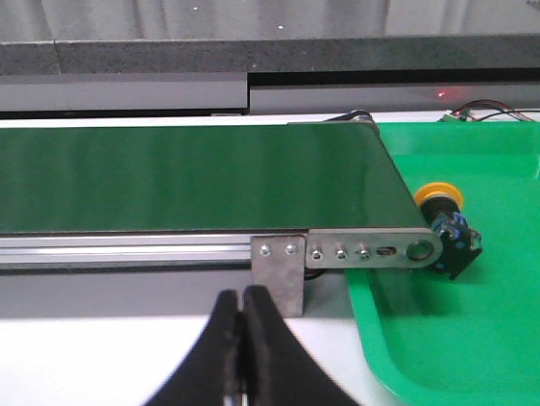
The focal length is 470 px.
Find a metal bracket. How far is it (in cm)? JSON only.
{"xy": [281, 269], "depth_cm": 29.8}
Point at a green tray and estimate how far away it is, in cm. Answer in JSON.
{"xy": [473, 342], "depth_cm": 29.6}
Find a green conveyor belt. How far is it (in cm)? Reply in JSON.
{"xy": [155, 178], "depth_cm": 34.2}
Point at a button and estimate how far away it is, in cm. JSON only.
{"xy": [446, 223], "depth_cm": 33.1}
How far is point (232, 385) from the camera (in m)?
0.074
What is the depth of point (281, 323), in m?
0.093
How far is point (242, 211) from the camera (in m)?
0.305
